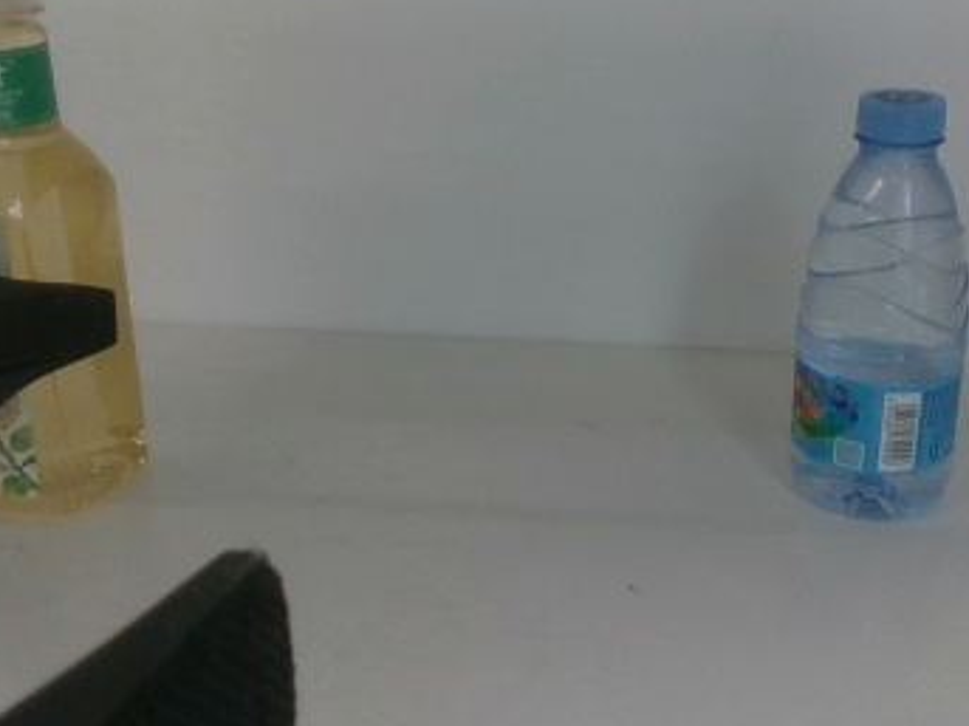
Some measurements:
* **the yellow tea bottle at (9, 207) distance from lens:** 44.1 centimetres.
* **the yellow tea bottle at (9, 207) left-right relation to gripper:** Left.
